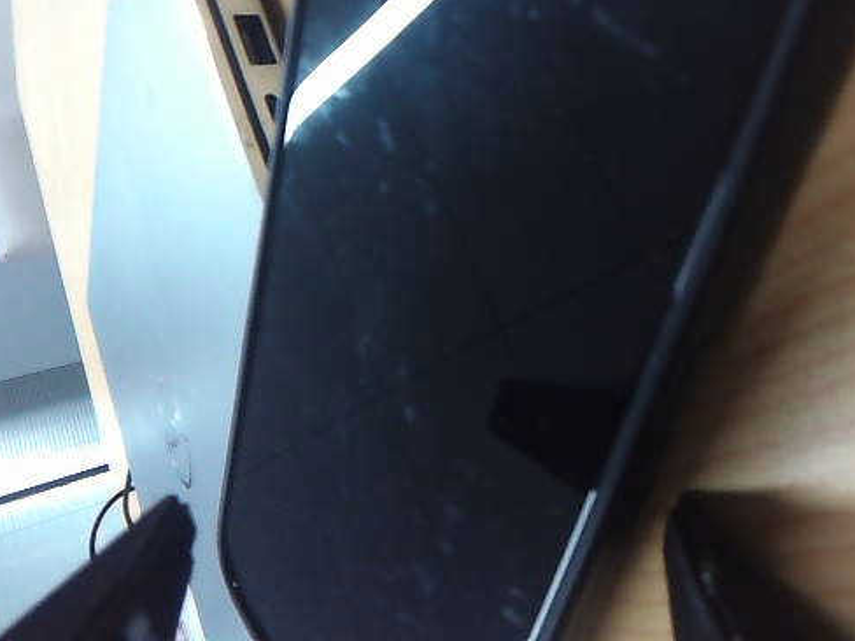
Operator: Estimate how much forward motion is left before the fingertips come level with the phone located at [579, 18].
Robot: 0.7in.
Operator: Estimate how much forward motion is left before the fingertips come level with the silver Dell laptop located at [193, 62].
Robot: 4.1in.
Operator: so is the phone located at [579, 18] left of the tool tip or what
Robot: no
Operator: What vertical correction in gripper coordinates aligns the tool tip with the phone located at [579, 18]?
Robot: It's 2.2in up.
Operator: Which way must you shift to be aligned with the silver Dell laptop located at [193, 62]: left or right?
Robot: Easy: left.
